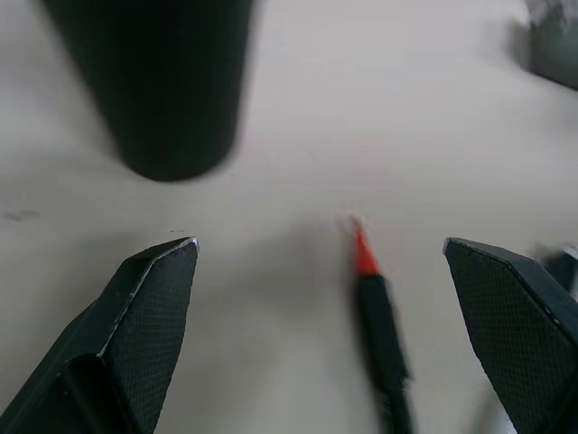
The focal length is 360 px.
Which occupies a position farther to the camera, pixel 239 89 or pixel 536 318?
pixel 239 89

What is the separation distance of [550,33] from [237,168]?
239mm

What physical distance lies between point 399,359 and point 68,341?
111mm

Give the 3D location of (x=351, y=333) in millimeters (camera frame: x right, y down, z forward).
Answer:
(25, 46, 141)

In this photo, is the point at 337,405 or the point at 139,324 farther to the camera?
the point at 337,405

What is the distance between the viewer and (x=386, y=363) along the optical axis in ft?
0.427

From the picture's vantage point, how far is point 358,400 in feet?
0.424

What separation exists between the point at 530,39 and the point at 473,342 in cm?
27.3

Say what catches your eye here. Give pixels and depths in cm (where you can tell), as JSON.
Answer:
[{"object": "cup", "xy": [162, 82]}, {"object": "red-capped marker", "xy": [378, 316], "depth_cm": 13.8}]

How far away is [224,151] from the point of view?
16.7cm

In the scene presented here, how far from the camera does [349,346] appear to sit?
13.8cm

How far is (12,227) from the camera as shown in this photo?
0.444 ft

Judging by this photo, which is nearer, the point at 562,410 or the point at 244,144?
the point at 562,410

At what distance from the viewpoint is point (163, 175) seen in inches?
6.23

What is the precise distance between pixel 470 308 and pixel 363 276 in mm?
60

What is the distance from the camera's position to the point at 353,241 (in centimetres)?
15.9

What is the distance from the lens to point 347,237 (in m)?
0.160

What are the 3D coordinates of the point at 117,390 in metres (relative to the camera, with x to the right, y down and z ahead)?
(-0.029, 0.029, 0.059)
